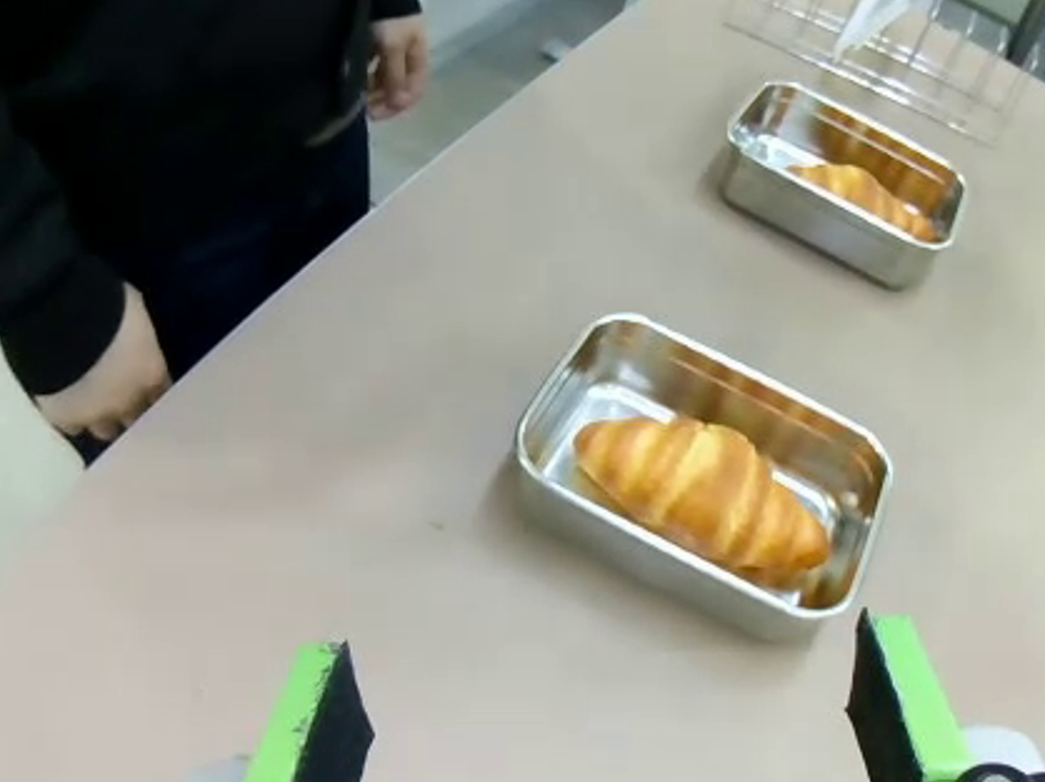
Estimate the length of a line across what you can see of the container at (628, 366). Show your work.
Real span ≈ 12.7 cm
Edge pixels: (650, 584), (755, 374)
Apparent span = √((755 - 650)² + (584 - 374)²) = 235 px
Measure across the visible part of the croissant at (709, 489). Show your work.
Real span ≈ 14.4 cm
Edge pixels: (588, 425), (827, 551)
Apparent span = √((827 - 588)² + (551 - 425)²) = 270 px
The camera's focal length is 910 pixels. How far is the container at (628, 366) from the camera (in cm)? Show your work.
Depth = focal length × real span / apparent span = 910 × 12.7 / 235 = 49.2 cm
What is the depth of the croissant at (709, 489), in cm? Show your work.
Depth = focal length × real span / apparent span = 910 × 14.4 / 270 = 48.5 cm
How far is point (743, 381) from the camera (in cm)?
48.5
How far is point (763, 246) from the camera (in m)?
0.64
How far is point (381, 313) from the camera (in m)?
0.53
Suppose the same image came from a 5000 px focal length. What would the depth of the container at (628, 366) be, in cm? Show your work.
Depth = focal length × real span / apparent span = 5000 × 12.7 / 235 = 270.2 cm
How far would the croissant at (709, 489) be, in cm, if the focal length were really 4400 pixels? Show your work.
Depth = focal length × real span / apparent span = 4400 × 14.4 / 270 = 234.7 cm
